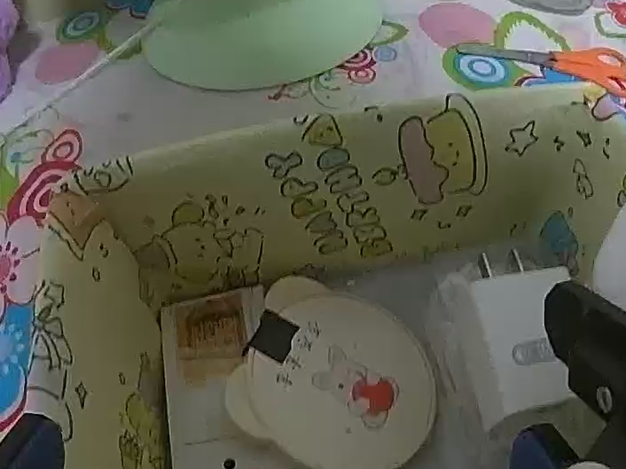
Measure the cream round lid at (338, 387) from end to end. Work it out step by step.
Actual size ≈ 6.1 cm
Endpoints: (284, 354), (424, 441)
Size in the image = sqrt((424 - 284)^2 + (441 - 354)^2) = 165 px
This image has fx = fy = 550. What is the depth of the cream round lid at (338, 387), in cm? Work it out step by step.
Distance from the camera = focal length * actual size / size in the image = 550 * 6.1 / 165 = 20.3 cm
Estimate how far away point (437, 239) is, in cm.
21.7
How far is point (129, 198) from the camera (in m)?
0.18
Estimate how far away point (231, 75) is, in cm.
33.0
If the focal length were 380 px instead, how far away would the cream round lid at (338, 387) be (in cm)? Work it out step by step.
Distance from the camera = focal length * actual size / size in the image = 380 * 6.1 / 165 = 14.0 cm
